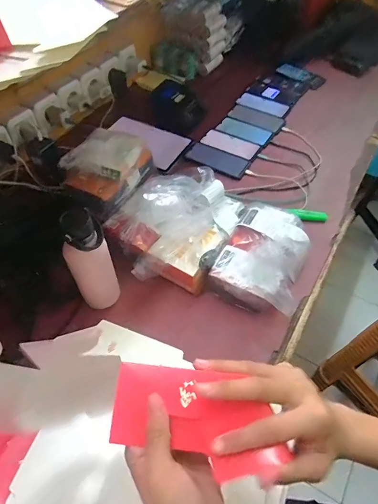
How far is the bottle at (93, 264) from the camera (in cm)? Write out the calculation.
Opposite edges: (71, 208), (105, 308)
Physical size parallel to the image plane ≈ 18.1 cm
Apparent size = √((105 - 71)² + (308 - 208)²) = 106 px
Focal length ≈ 360 px
Depth = focal length · physical size / apparent size = 360 · 18.1 / 106 = 61.5 cm
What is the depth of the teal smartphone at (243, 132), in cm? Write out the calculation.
Opposite edges: (220, 123), (269, 140)
Physical size parallel to the image plane ≈ 15.0 cm
Apparent size = √((269 - 220)² + (140 - 123)²) = 52 px
Depth = focal length · physical size / apparent size = 360 · 15.0 / 52 = 103.8 cm
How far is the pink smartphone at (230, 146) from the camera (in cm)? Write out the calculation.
Opposite edges: (205, 135), (256, 154)
Physical size parallel to the image plane ≈ 15.2 cm
Apparent size = √((256 - 205)² + (154 - 135)²) = 54 px
Depth = focal length · physical size / apparent size = 360 · 15.2 / 54 = 101.3 cm
